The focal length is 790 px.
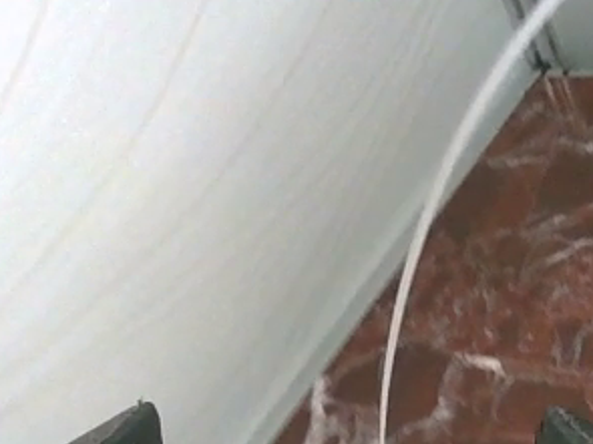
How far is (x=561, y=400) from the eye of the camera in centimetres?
57.4

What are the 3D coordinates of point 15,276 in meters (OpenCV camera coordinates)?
(-0.199, 0.040, 0.571)

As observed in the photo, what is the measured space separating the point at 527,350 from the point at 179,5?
0.385 metres

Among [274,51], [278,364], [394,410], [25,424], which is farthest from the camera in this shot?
[278,364]

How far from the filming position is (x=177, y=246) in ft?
2.158

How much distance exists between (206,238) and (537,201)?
316 millimetres

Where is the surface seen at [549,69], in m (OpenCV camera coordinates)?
(0.283, -0.169, 0.888)

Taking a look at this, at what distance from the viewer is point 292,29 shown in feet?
2.328

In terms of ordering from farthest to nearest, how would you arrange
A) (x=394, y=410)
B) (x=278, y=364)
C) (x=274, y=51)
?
(x=278, y=364) → (x=274, y=51) → (x=394, y=410)

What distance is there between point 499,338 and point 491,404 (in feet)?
0.216

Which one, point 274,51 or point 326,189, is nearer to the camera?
point 274,51

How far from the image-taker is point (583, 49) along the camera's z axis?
90.5 centimetres

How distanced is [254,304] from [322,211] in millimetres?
114

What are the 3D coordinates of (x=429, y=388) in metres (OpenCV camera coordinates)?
(0.113, 0.142, 0.654)

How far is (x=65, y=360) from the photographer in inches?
23.74

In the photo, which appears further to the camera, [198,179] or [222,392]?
[222,392]

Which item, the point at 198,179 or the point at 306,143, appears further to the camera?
the point at 306,143

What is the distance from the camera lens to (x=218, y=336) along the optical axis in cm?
69.8

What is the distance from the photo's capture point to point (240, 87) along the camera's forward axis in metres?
0.679

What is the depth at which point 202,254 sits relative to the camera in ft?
2.218

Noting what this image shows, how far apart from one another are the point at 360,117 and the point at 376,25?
0.088 meters

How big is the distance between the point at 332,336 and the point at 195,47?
298mm

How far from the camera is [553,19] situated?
35.69 inches
